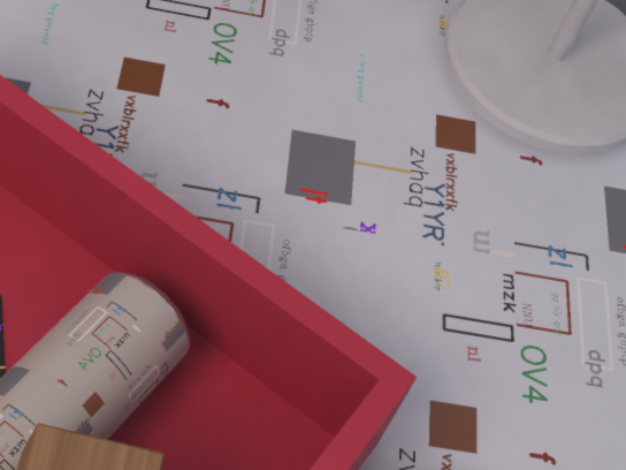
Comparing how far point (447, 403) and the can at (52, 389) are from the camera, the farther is point (447, 403).
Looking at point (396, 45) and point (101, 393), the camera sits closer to point (101, 393).
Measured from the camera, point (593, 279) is 66 cm away.
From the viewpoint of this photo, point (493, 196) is 67 cm away.
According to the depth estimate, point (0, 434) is 49 cm from the camera.
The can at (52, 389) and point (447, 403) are 20 cm apart.
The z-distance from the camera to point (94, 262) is 60 cm.
